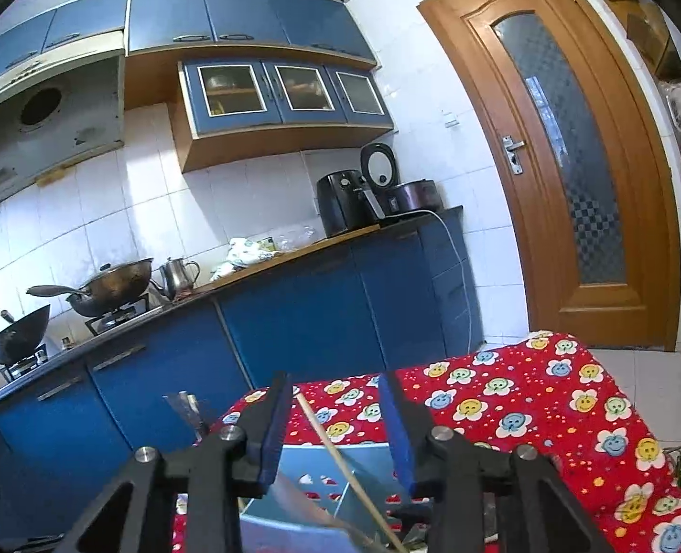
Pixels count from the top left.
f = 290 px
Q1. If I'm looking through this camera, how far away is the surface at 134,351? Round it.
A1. 0.54 metres.

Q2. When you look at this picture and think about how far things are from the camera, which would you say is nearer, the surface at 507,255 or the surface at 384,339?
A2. The surface at 384,339.

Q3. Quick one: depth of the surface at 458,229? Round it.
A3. 1.41 metres.

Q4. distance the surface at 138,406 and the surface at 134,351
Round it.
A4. 0.14 metres.

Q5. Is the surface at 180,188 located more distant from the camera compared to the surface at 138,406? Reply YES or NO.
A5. YES.

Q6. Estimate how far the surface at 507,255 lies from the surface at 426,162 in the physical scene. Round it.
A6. 0.65 metres.

